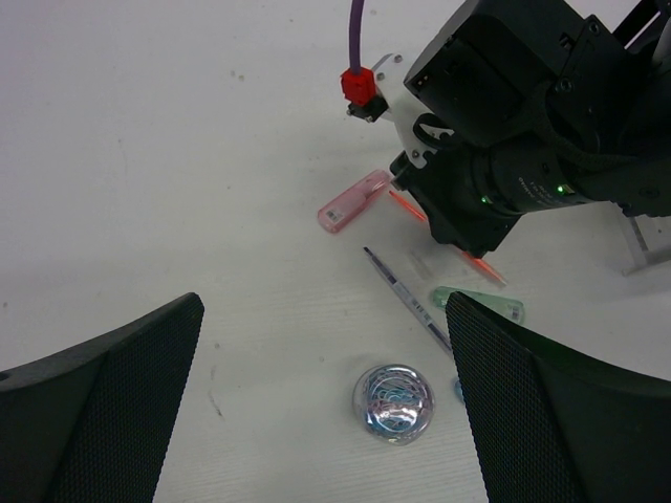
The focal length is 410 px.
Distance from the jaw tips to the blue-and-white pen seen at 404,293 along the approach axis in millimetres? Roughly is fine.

144 millimetres

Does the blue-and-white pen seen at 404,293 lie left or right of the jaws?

right

